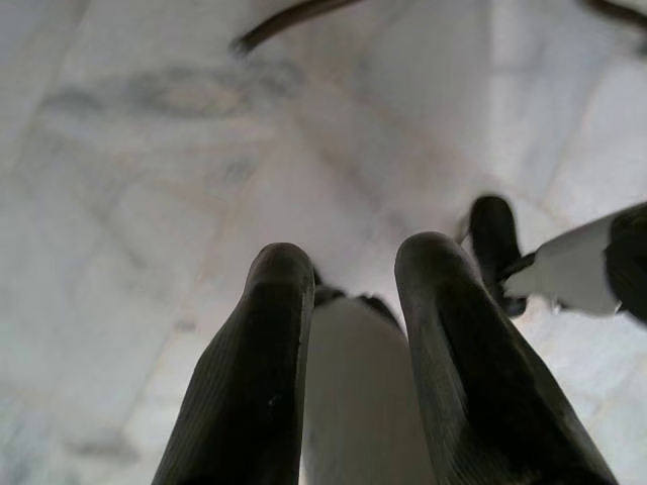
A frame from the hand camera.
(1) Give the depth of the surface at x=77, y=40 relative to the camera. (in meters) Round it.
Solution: 0.60
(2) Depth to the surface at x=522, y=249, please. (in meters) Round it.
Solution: 0.64
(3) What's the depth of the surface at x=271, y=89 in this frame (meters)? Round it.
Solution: 0.61
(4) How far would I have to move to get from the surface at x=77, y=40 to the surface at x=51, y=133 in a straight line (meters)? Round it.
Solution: 0.14
